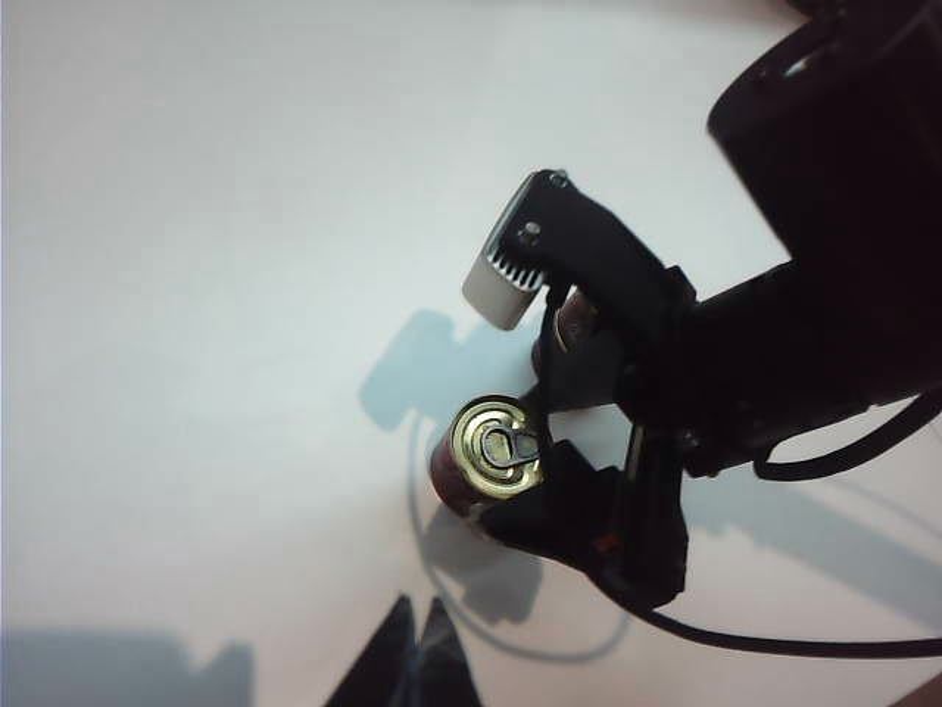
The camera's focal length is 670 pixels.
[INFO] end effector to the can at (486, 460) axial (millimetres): 187
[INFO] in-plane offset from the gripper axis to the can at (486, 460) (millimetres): right: 9 / down: 116
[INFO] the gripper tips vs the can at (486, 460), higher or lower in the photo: lower
